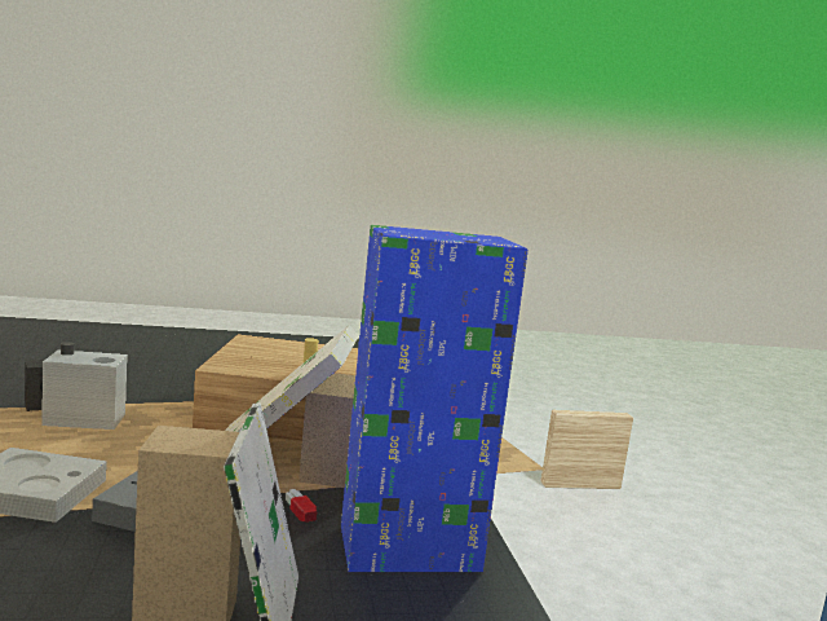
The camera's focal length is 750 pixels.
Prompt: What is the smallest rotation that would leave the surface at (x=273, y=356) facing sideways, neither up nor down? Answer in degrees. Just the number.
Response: 90

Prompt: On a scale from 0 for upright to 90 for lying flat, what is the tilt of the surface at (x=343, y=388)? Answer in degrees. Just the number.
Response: 90

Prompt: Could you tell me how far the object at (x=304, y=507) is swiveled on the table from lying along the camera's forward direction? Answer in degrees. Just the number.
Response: 32

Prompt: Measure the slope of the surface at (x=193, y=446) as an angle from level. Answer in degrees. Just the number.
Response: 0

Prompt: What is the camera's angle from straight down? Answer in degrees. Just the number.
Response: 78

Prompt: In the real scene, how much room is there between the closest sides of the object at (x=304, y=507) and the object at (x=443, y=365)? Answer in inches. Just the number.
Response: 0.9

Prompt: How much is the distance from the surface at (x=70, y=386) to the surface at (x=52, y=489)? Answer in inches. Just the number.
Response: 7.2

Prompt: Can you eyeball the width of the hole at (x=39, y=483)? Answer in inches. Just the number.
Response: 1.2

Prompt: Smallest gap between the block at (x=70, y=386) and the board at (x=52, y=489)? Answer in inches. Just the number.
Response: 3.9

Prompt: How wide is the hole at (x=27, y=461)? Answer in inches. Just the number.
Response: 1.4

